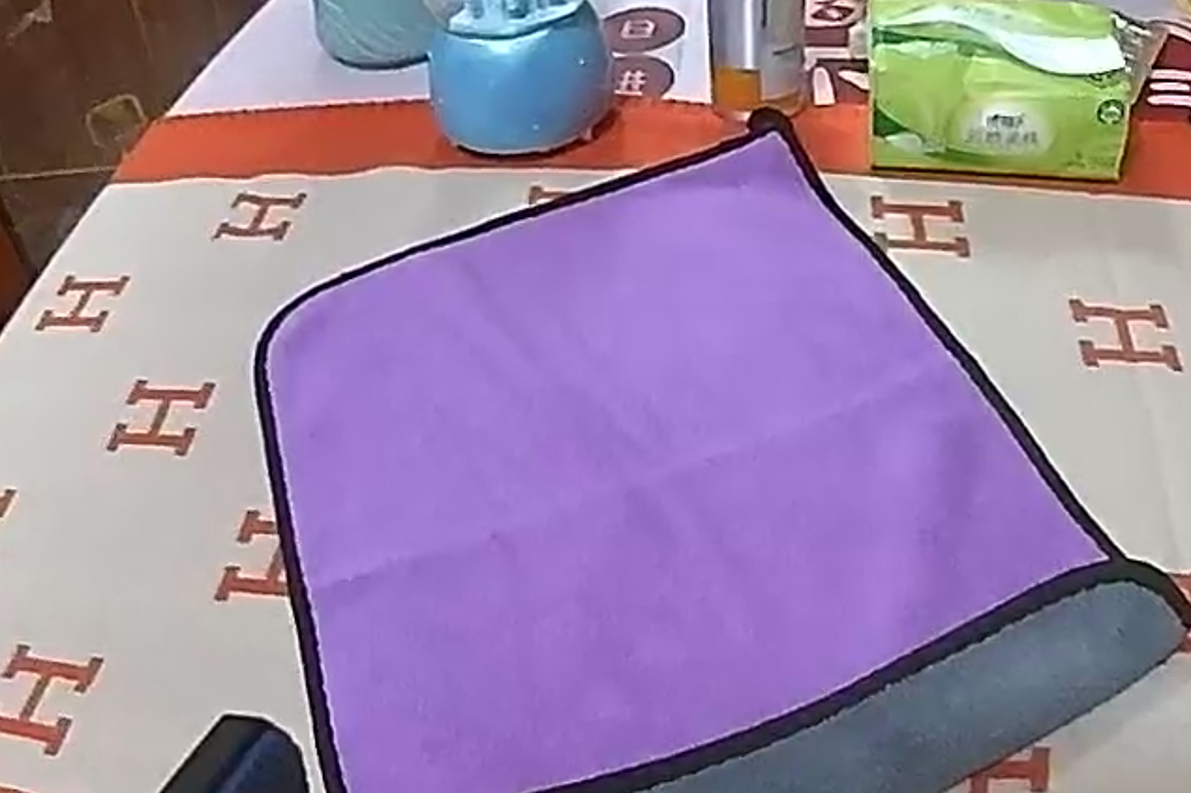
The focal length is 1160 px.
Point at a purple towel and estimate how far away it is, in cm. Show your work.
Location: (659, 450)
Edges: (302, 668), (1010, 408)
Size in pixels = sqrt((1010 - 302)**2 + (668 - 408)**2) = 754 px
Physical size ~ 29.3 cm
Depth = focal length * physical size / size in pixels = 1160 * 29.3 / 754 = 45.1 cm
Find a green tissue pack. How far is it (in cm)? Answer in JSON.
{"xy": [1006, 85], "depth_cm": 54.9}
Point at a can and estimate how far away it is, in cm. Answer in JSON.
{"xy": [756, 14], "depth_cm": 58.6}
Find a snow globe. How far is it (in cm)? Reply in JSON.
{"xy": [518, 38], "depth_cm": 56.3}
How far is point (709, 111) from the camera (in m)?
0.637
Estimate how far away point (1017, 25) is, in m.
0.565
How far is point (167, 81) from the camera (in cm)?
107.0
